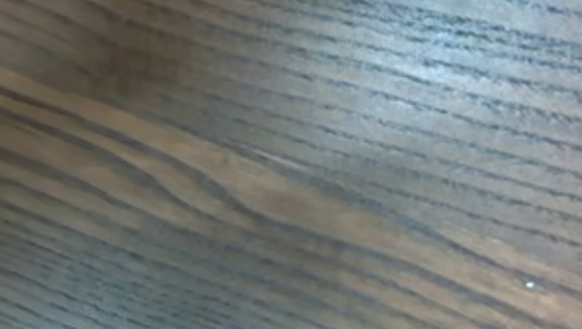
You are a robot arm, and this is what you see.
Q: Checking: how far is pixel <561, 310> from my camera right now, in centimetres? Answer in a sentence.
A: The estimated depth of pixel <561, 310> from the camera is 17.3 cm.
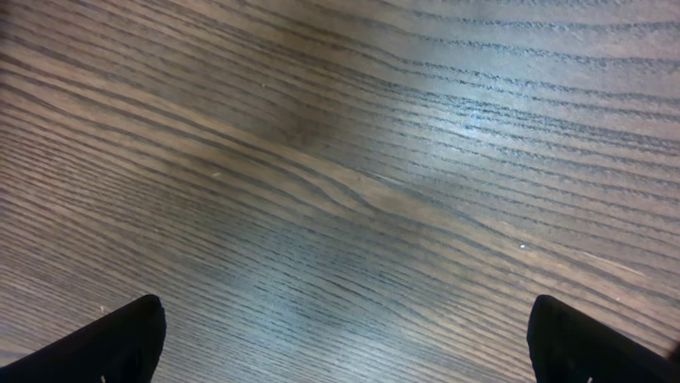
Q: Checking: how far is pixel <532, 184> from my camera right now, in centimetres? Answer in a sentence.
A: The estimated depth of pixel <532, 184> from the camera is 15.4 cm.
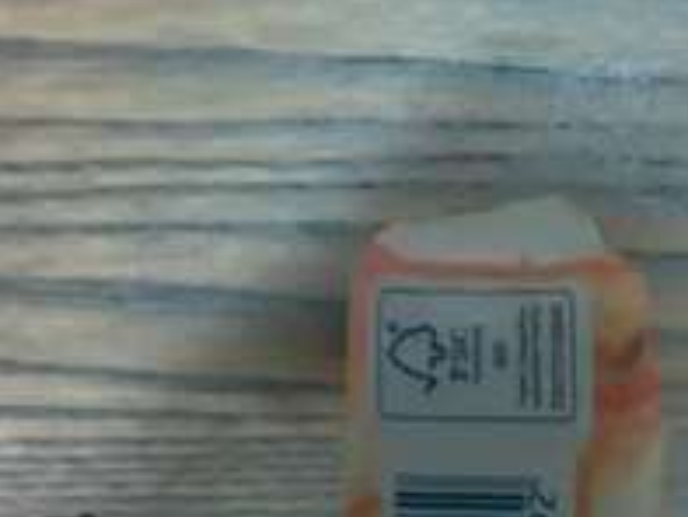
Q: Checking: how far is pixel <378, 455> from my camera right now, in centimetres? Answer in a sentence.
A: The estimated depth of pixel <378, 455> from the camera is 9.4 cm.
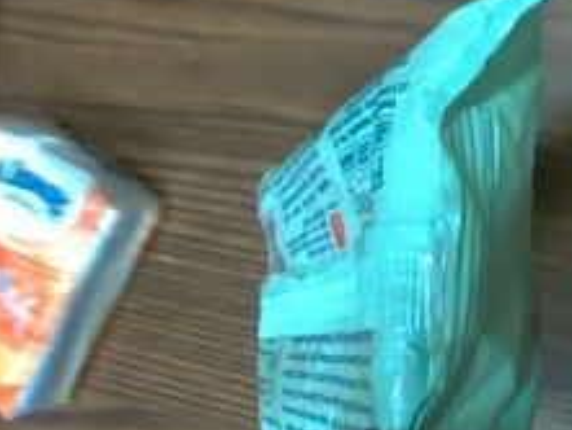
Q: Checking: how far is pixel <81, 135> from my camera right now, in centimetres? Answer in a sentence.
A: The estimated depth of pixel <81, 135> from the camera is 26.6 cm.
